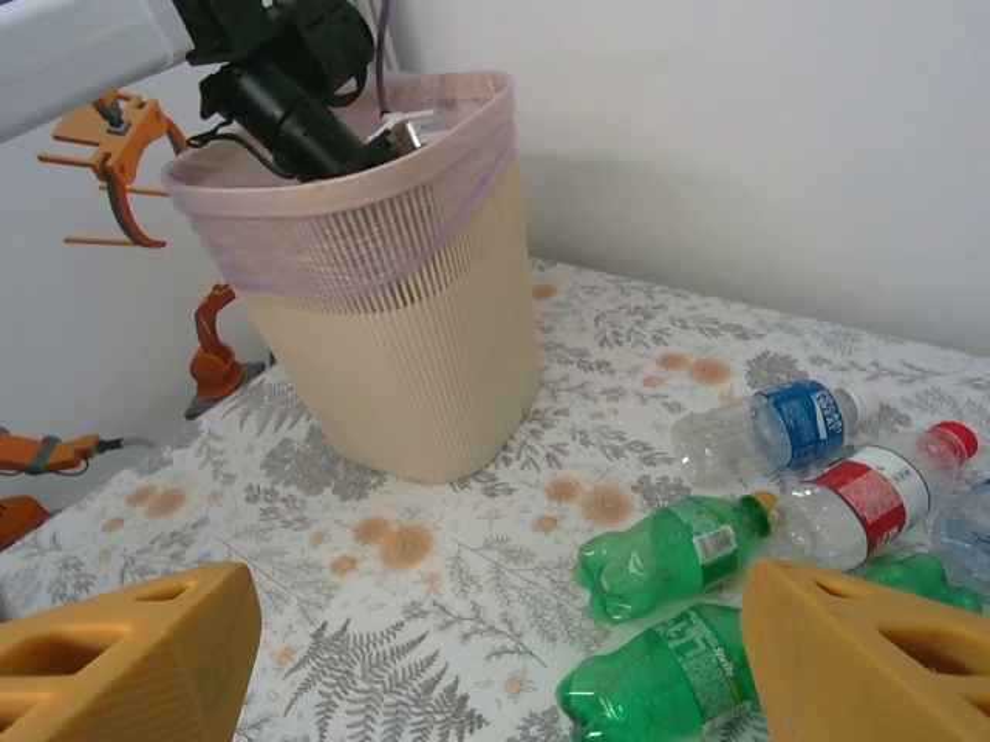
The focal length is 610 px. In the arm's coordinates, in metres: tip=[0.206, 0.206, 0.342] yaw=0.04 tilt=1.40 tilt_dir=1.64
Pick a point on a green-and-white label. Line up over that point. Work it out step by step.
Green-and-white label: pixel (699, 653)
Going straight down, the gripper lands: below the picture
Gap right in the picture: about 0.062 m
Gap up in the picture: about 0.126 m
Picture right, in the arm's axes = (cos(yaw), sin(yaw)) = (cos(0.04), sin(0.04)) = (0.999, 0.040)
Picture up, in the arm's axes = (-sin(yaw), cos(yaw)) = (-0.040, 0.999)
Move = gap right * picture right + gap up * picture up = 0.062 * (0.999, 0.040) + 0.126 * (-0.040, 0.999) = (0.057, 0.128) m
Target = tip + move = (0.206, 0.206) + (0.057, 0.128) = (0.263, 0.334) m
Length of the move = sqrt(0.057^2 + 0.128^2) = 0.140 m
Already lined up (within 0.02 m)? 0.140 >= 0.02, so no
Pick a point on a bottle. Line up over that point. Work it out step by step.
Bottle: pixel (696, 541)
Going straight down, the gripper lands: below the picture
Gap right in the picture: about 0.080 m
Gap up in the picture: about 0.202 m
Picture right, in the arm's axes = (cos(yaw), sin(yaw)) = (cos(0.04), sin(0.04)) = (0.999, 0.040)
Picture up, in the arm's axes = (-sin(yaw), cos(yaw)) = (-0.040, 0.999)
Move = gap right * picture right + gap up * picture up = 0.080 * (0.999, 0.040) + 0.202 * (-0.040, 0.999) = (0.072, 0.205) m
Target = tip + move = (0.206, 0.206) + (0.072, 0.205) = (0.278, 0.411) m
Length of the move = sqrt(0.072^2 + 0.205^2) = 0.217 m
Already lined up (within 0.02 m)? 0.217 >= 0.02, so no
